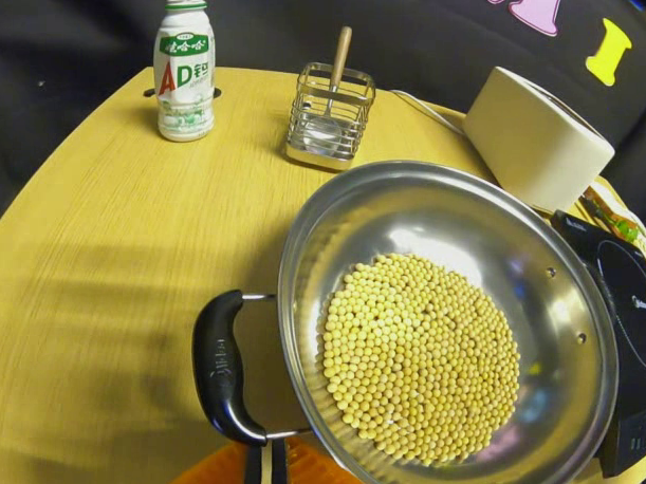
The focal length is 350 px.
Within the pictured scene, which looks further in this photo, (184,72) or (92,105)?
(92,105)

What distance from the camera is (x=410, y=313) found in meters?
0.248

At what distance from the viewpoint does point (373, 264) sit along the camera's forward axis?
0.268 meters

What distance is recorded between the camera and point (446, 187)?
27.6 cm

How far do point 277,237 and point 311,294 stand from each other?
7.0 cm

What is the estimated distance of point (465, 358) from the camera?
0.234 meters

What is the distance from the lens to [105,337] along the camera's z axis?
0.177 metres

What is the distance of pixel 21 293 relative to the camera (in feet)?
0.567

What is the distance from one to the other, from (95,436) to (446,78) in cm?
81.5

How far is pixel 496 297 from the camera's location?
28.4 cm

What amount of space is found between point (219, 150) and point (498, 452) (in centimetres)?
40.3

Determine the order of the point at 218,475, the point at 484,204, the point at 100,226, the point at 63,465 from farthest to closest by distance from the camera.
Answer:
1. the point at 484,204
2. the point at 100,226
3. the point at 63,465
4. the point at 218,475

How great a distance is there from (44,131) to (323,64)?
0.584m

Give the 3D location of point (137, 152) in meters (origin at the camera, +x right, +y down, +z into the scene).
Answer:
(-0.189, -0.114, 0.309)

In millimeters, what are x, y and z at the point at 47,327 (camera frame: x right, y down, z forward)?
(-185, 60, 165)

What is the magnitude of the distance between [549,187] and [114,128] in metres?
0.553

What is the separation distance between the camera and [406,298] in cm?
25.5

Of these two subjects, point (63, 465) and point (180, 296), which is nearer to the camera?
point (63, 465)

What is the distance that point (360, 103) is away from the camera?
28.0 centimetres

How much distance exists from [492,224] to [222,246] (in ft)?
0.784

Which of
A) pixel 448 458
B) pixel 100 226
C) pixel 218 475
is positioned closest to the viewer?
pixel 218 475

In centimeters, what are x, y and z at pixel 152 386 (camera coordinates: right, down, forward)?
(-10.0, 9.7, 16.6)
